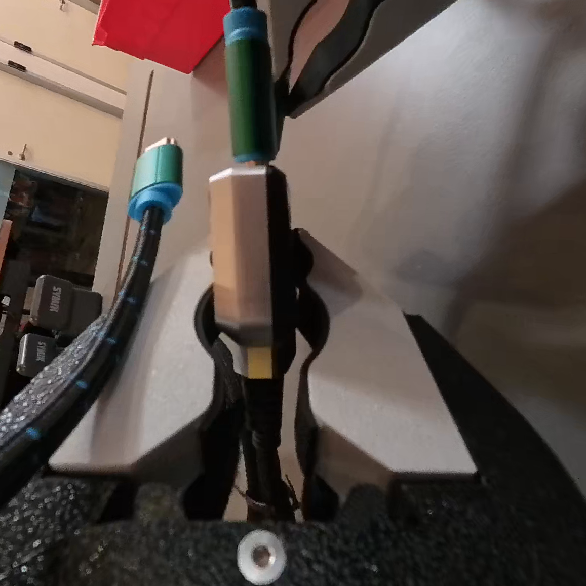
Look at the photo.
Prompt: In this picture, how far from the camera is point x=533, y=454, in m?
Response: 0.071 m

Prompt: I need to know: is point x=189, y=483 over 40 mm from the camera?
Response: Yes

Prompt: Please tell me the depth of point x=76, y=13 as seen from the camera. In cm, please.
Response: 412.1 cm

